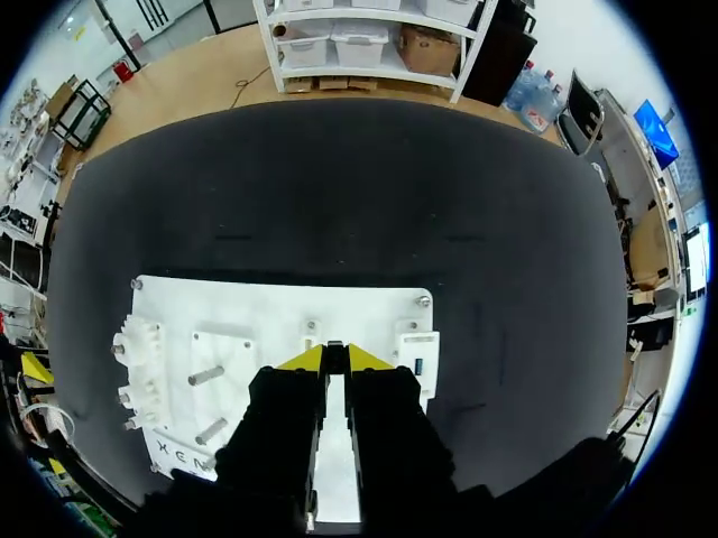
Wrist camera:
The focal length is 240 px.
Q1. The surface at x=328, y=61 vs the surface at x=242, y=228: how much deeper into the scene is the first? Use a full sentence.
A1. The surface at x=328, y=61 is farther from the camera than the surface at x=242, y=228 by 773 millimeters.

Q2. The surface at x=175, y=148 vs the surface at x=491, y=376: how much deeper into the scene is the first? Use a full sentence.
A2. The surface at x=175, y=148 is farther from the camera than the surface at x=491, y=376 by 58 millimeters.

Q3. Please report the distance between the lens and the surface at x=212, y=408. Use a full sentence.
A3. From where the picture was taken, the surface at x=212, y=408 is about 152 millimeters away.

Q4. What distance is the surface at x=482, y=419 from the camera at? Use a full sentence.
A4. The surface at x=482, y=419 sits 157 millimeters from the camera.

Q5. depth of the surface at x=298, y=295
Use a full sentence.
A5. The depth at the surface at x=298, y=295 is 179 millimeters.

Q6. Between the surface at x=328, y=61 and the surface at x=491, y=376, what's the distance? Use a full sentence.
A6. A straight line from the surface at x=328, y=61 to the surface at x=491, y=376 would be 1489 millimeters long.

Q7. Give the 3D distance separating the surface at x=298, y=295 and the surface at x=212, y=408. Use a full sentence.
A7. The surface at x=298, y=295 and the surface at x=212, y=408 are 131 millimeters apart.

